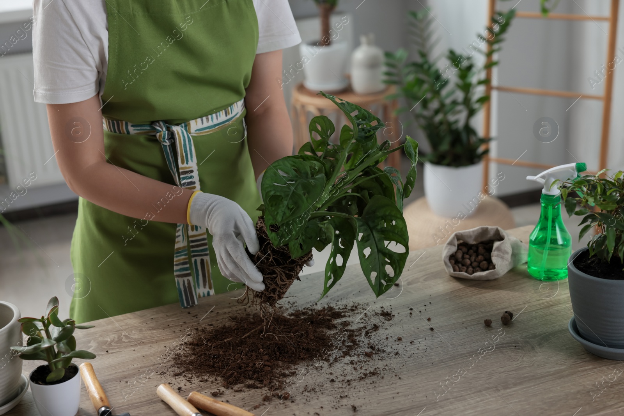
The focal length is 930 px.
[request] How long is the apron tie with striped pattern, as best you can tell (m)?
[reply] 0.33 metres
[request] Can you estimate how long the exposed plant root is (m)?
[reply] 0.19 metres
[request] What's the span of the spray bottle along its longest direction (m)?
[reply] 0.20 metres
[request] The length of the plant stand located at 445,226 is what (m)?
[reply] 0.33 metres
